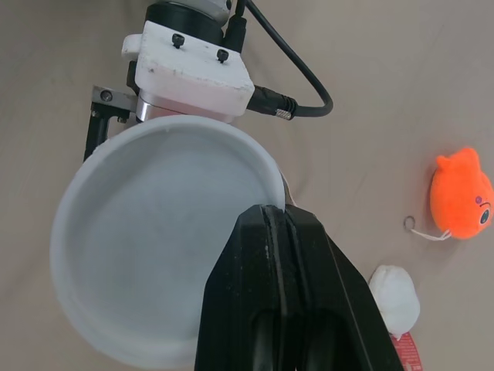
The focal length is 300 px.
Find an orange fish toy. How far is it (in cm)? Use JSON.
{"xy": [462, 194], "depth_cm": 33.7}
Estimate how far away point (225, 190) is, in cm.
10.2
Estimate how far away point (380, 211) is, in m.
0.331
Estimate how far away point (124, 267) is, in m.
0.094
